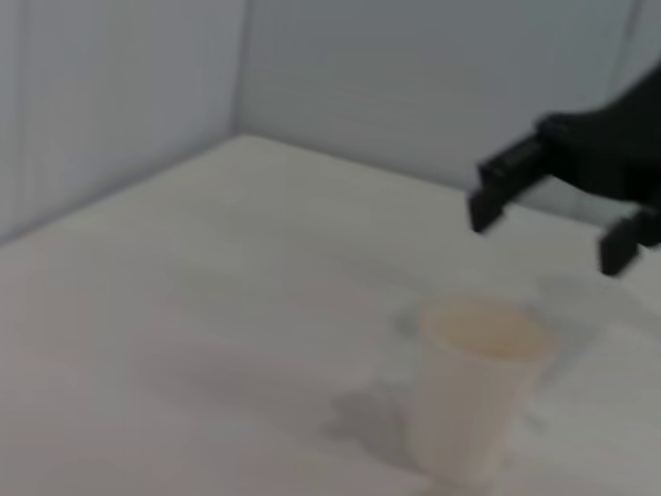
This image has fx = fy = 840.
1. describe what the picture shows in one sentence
A blurry view of a pale cup standing on a light surface with grey walls behind it and a dark gripper reaching in from the right.
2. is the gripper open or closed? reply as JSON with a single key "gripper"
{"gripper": "open"}
3. Going by depth from the camera, is point column 421, row 266 the nearer one relative to point column 253, row 473?
No.
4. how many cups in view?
just one
